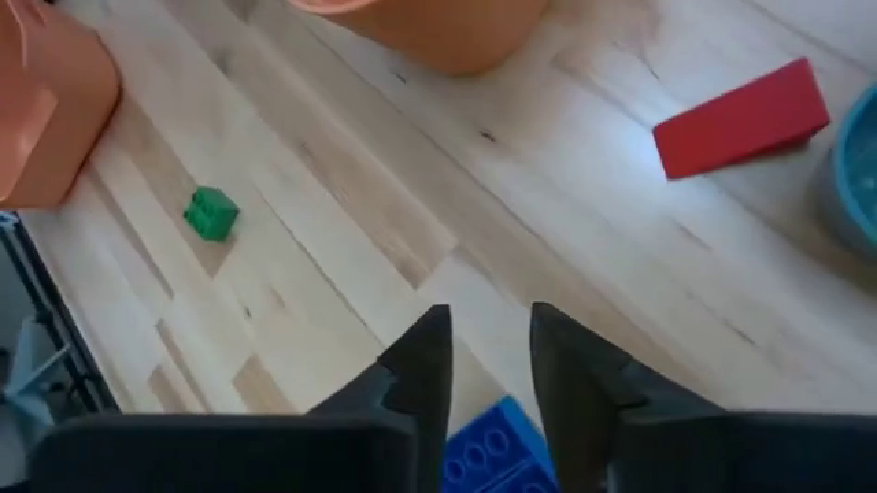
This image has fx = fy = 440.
Input: The red block @ 769,115 width? (Unit: centimeters) Round it.
Output: 3 centimeters.
Input: Is the green block @ 211,212's width under 8 centimeters?
Output: Yes.
Input: Which is the more faraway one, the blue block @ 498,445 or the orange bin @ 59,76?
Output: The orange bin.
